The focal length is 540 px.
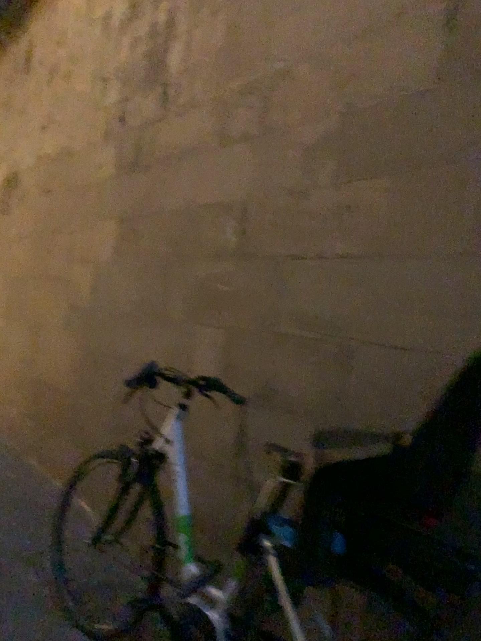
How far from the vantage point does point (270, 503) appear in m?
1.62

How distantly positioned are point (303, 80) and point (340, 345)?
1087 millimetres

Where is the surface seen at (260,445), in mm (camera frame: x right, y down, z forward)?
(82, 515, 2084)

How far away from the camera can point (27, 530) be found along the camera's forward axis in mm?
2834

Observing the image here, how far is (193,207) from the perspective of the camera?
8.60 ft

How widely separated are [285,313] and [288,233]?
0.32 metres

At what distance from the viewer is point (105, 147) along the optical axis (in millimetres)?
3457

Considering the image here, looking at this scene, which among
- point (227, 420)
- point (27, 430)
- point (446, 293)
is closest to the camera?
point (446, 293)

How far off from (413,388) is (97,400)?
6.81ft

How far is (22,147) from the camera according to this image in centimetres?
474

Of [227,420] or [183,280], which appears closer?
[227,420]

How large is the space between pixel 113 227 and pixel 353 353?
196 centimetres

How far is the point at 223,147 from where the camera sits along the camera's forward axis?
2492 millimetres

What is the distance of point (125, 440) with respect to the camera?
2.84 m

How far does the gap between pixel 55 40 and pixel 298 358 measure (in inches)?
151

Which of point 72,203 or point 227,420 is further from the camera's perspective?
point 72,203

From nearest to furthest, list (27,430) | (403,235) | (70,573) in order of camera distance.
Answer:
(403,235), (70,573), (27,430)

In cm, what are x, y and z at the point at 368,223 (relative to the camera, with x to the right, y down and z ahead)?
(44, -31, 181)

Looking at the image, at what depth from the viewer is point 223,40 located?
2.61 meters

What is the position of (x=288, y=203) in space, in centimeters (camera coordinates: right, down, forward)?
(19, -44, 212)

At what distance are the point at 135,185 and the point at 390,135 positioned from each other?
172 centimetres

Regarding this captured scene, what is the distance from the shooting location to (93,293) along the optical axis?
3355 millimetres

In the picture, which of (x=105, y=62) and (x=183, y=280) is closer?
(x=183, y=280)
